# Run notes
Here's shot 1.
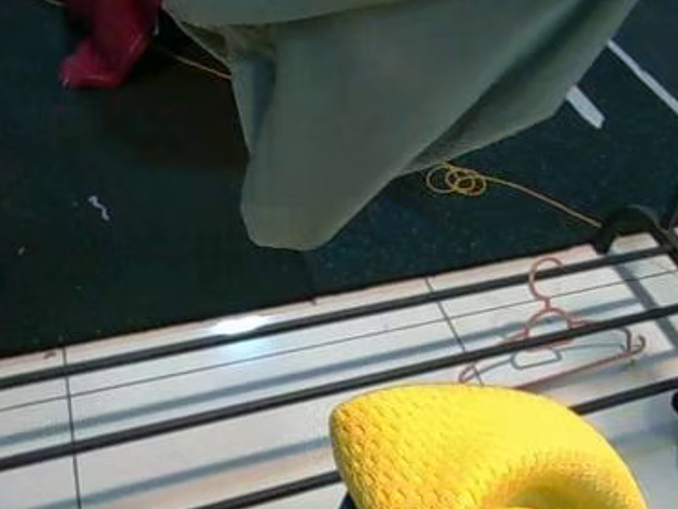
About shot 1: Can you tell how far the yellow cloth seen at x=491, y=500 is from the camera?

7.5 centimetres

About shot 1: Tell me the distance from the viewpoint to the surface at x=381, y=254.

117.6 centimetres

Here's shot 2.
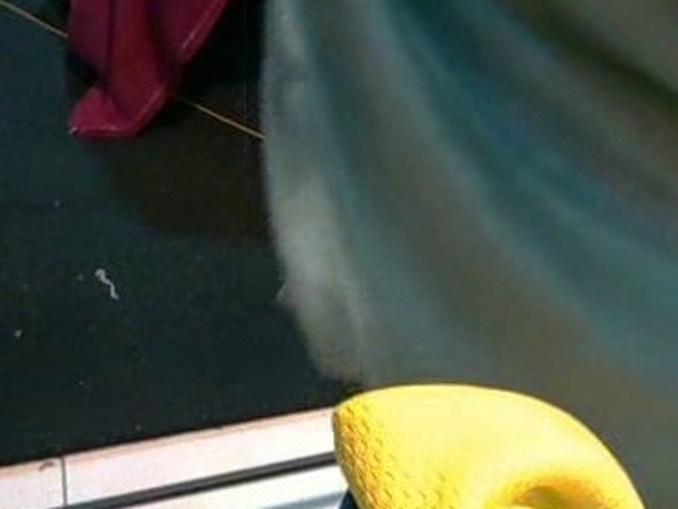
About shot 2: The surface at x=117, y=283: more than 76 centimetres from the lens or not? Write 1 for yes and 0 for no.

1

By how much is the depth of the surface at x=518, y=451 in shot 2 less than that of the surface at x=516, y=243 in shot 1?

113.8 centimetres

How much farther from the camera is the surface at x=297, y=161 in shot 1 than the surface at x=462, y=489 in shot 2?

32.5 centimetres

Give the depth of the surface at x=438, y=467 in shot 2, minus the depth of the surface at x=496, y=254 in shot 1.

-111.9 centimetres

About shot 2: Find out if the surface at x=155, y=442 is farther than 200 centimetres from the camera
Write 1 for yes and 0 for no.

0

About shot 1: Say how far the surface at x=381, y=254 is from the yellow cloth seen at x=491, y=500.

110.3 centimetres

